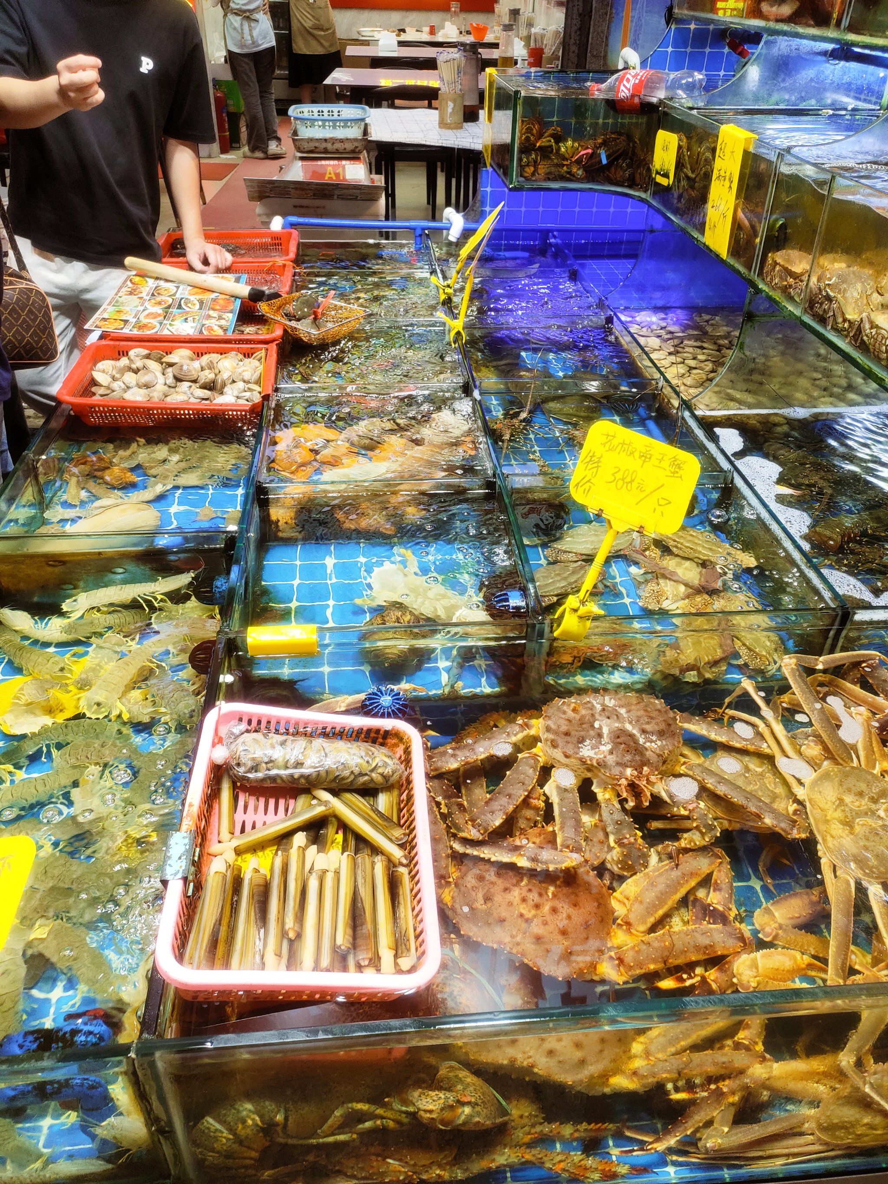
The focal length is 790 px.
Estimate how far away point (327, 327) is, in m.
1.779
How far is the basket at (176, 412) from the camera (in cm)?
161.1
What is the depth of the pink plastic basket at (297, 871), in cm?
79.2
